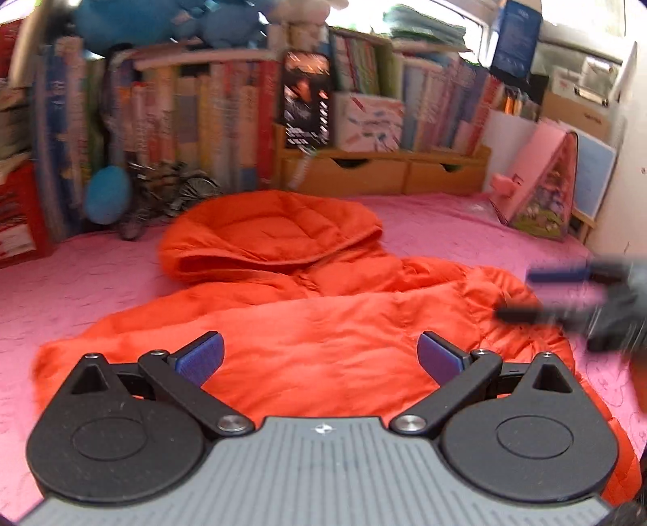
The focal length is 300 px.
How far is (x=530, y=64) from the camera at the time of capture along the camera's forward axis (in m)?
0.464

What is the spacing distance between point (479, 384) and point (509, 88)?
2.398 ft

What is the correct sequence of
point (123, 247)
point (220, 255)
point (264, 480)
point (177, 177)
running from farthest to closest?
point (177, 177)
point (123, 247)
point (220, 255)
point (264, 480)

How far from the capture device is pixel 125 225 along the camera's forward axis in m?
0.345

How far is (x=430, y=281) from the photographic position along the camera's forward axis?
0.287 meters

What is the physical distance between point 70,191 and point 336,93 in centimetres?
43.0

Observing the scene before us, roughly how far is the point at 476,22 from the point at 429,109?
1.481 ft

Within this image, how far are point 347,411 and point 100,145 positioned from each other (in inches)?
16.41

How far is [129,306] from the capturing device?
0.257m

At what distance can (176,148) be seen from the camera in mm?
385

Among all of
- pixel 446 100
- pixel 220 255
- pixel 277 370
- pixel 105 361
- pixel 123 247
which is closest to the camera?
pixel 105 361

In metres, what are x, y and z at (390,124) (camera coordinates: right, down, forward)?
(0.115, -0.233, 0.467)

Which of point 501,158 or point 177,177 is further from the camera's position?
point 501,158

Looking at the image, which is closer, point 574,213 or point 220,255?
point 220,255

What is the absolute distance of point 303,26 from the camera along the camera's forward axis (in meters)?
0.376

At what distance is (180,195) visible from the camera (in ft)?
1.296

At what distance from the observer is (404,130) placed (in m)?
0.526

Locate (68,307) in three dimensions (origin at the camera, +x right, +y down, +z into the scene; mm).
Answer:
(-272, 48, 237)

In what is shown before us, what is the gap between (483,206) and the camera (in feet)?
1.840

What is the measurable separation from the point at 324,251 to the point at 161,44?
1.168ft

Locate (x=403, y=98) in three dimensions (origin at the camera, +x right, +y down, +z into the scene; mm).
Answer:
(151, -306, 497)

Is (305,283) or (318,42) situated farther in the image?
(318,42)

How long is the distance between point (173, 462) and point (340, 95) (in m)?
0.494
